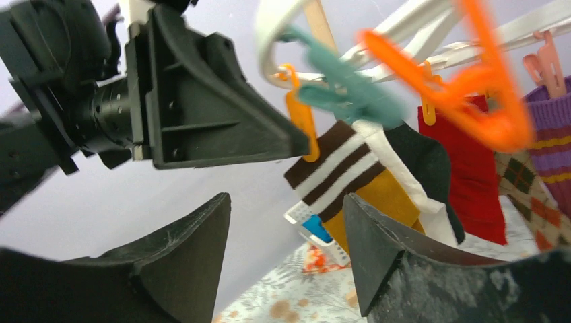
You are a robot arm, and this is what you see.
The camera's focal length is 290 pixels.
Q1. How far does the mustard sock near <350, 181> lie from the point of view of this shot?
A. 19.0 centimeters B. 10.3 centimeters C. 35.3 centimeters
A1. A.

Q2. Along the gripper's forward direction, how far do the fingertips have left to the purple striped sock near <552, 135>?
A. 6.7 centimeters B. 10.6 centimeters
A2. B.

Q3. From the wrist camera, does the purple striped sock near <552, 135> show up left or right of the gripper?
A. right B. left
A3. A.

Q4. How far should the end effector advance along its axis to be level with the red sock near <471, 174>?
A. 10.4 centimeters B. 5.3 centimeters
A4. A.

Q5. Sideways adjustment for the mustard sock near <350, 181>?
A. right by 4.1 centimeters B. left by 4.1 centimeters
A5. A.

